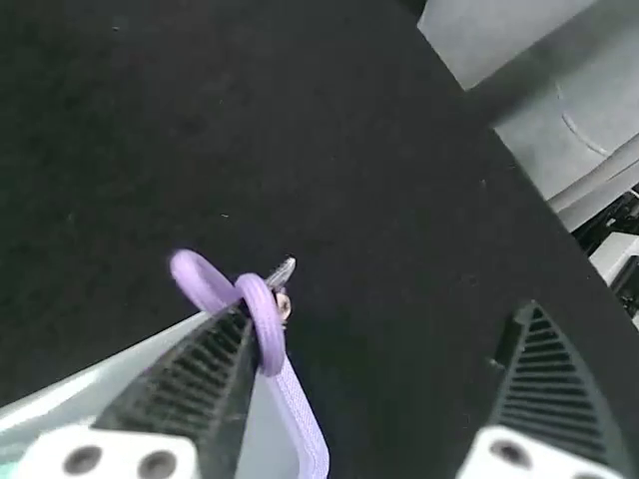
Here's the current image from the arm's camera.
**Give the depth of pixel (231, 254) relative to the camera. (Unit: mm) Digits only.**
287

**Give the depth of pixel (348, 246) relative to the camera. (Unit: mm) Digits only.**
313

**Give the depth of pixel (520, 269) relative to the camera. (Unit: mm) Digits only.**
349

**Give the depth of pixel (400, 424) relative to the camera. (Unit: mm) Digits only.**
290

